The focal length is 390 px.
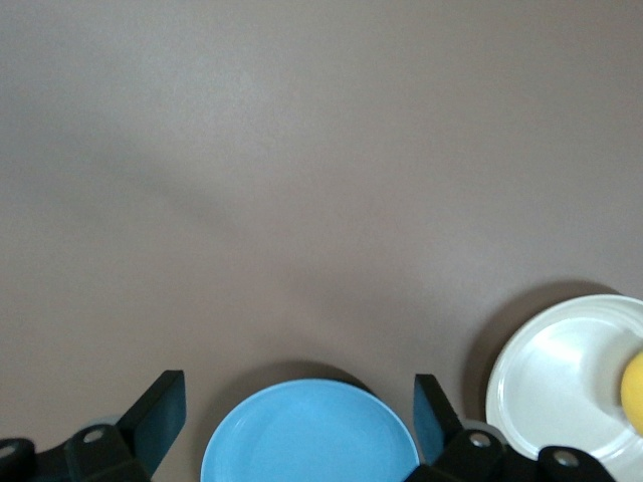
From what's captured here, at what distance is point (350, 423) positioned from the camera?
0.358m

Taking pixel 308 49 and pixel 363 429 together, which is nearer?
pixel 308 49

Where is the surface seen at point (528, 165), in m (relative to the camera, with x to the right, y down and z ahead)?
(0.182, -0.071, 0.344)

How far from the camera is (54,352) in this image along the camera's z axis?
1.149ft

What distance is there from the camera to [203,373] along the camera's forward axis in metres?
0.357

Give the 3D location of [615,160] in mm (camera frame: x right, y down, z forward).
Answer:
(261, -76, 346)

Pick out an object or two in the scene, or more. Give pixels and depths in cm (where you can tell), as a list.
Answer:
- beige-white plate (563, 373): 36.0 cm
- lemon (633, 393)
- blue plate (312, 442): 36.1 cm

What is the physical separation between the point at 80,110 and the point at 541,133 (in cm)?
39.7

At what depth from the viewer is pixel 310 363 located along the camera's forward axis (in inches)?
14.15

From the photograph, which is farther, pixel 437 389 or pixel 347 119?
pixel 347 119

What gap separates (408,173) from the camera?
1.120 feet

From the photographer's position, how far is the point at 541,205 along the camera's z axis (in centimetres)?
34.9

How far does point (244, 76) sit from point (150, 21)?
8.8 cm

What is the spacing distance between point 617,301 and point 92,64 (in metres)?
0.495

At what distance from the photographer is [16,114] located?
1.061 ft

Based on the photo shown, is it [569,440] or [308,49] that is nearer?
[308,49]

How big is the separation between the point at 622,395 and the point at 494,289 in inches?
5.87

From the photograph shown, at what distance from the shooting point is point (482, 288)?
14.03 inches
